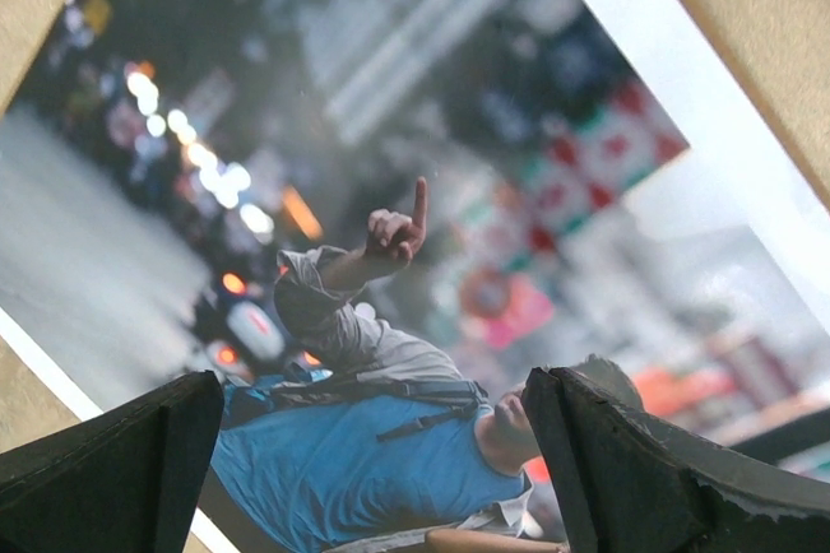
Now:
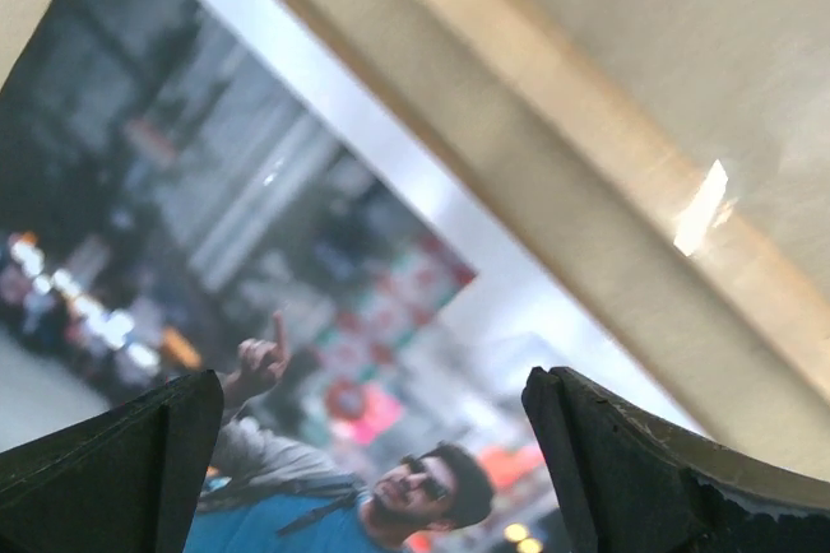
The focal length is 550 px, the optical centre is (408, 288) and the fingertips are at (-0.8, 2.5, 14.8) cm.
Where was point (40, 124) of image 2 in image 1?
out of view
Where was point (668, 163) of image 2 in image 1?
out of view
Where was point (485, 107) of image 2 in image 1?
out of view
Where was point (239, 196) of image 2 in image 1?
[401, 25]
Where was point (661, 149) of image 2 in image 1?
out of view
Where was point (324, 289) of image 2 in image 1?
[485, 153]
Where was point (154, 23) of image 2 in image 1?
out of view
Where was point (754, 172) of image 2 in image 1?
out of view
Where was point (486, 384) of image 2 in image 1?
[666, 288]
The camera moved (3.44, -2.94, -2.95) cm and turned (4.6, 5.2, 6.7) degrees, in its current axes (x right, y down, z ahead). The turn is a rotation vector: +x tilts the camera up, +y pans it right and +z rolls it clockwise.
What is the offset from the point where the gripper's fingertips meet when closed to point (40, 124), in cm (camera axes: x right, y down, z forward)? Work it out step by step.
Same point in image 1: out of view, so can't triangulate
Depth by eye ≈ 19.6 cm
Right of the camera ≈ -13.3 cm
Down from the camera ≈ -5.9 cm
From the fingertips = (right, down, depth) − fingertips = (-13.3, -5.9, 19.6) − (-0.8, 2.5, 14.8) = (-12.5, -8.4, 4.8) cm
Is that point where the fingertips would close? no
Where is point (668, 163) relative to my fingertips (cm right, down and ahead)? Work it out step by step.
Same point in image 1: out of view, so can't triangulate
Depth by eye ≈ 16.8 cm
Right of the camera = (x − centre x) × depth ÷ focal length = (668 − 408) × 16.8 ÷ 550 = 7.9 cm
Down from the camera = (y − centre y) × depth ÷ focal length = (163 − 288) × 16.8 ÷ 550 = -3.8 cm
From the fingertips = (right, down, depth) − fingertips = (7.9, -3.8, 16.8) − (-0.8, 2.5, 14.8) = (8.7, -6.3, 2.0) cm
Is that point where the fingertips would close? no
